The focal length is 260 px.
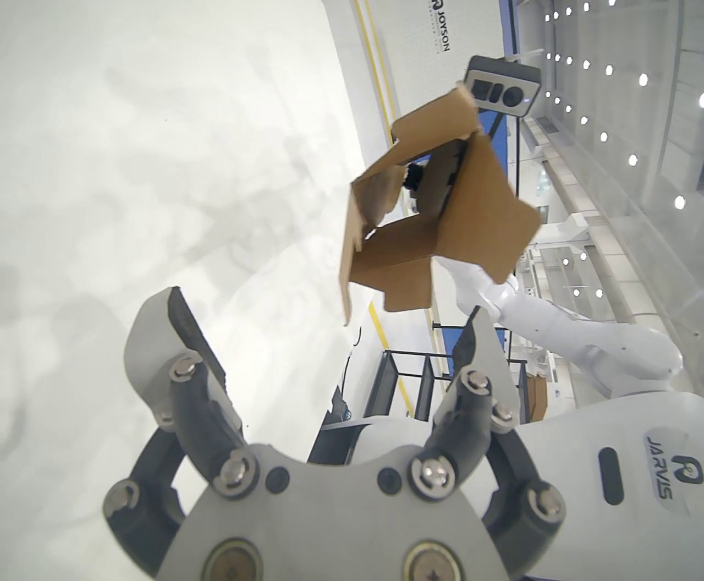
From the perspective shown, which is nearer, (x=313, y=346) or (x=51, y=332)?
(x=51, y=332)

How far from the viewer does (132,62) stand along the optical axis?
0.194 metres

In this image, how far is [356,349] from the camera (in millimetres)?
1948

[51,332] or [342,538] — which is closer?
[342,538]

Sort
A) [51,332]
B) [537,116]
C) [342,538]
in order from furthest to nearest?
[537,116] > [51,332] > [342,538]

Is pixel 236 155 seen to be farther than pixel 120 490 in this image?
Yes

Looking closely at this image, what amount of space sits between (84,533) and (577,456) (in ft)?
1.773

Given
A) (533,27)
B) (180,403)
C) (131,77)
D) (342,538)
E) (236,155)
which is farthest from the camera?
(533,27)

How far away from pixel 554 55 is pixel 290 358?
723.9 centimetres

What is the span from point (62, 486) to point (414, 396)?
10.229ft

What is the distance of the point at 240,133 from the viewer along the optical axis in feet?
0.971

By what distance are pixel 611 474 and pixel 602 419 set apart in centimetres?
8.1

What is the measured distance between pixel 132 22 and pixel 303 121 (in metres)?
0.249

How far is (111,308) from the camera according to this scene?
190 mm

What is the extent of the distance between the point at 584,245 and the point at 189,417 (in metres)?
6.479

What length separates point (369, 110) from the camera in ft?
7.519

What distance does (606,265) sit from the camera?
4.055 m

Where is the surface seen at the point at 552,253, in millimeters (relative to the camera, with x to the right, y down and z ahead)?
(4132, -796, 4872)

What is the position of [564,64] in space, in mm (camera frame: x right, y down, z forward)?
(4206, -4261, 4356)

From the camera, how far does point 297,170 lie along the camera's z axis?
0.393 metres

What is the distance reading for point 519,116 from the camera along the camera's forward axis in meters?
0.235

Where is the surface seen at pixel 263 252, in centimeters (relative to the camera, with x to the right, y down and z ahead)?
(-9.4, -5.3, 33.4)

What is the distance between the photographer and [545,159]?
505.4cm
